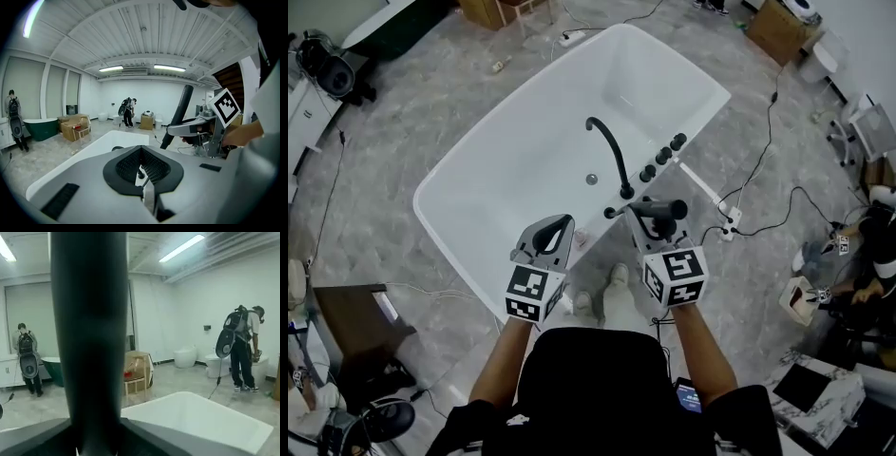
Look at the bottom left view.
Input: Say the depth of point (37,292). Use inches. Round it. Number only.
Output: 122
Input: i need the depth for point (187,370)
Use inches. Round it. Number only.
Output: 159
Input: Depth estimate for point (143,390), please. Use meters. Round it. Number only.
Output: 2.73
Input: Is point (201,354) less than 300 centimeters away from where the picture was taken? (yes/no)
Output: No.
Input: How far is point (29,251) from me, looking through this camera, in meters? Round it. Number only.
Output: 2.09
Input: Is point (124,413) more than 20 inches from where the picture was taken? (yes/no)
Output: Yes.
